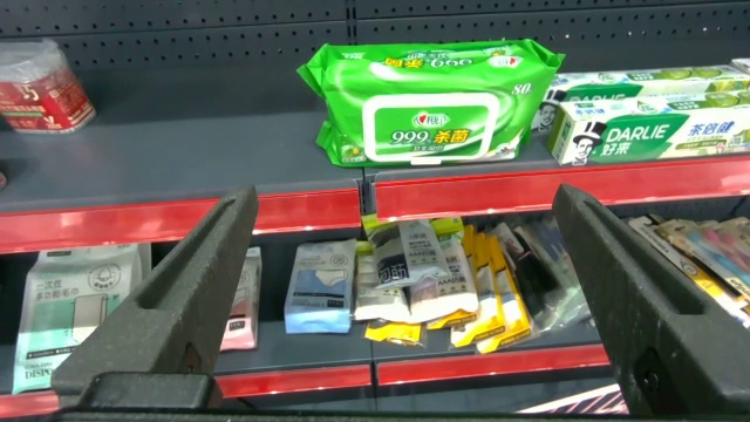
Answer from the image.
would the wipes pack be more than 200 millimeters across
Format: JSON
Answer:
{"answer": false}
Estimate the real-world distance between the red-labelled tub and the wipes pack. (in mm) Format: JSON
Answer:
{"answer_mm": 396}
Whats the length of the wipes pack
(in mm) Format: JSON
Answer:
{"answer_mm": 154}
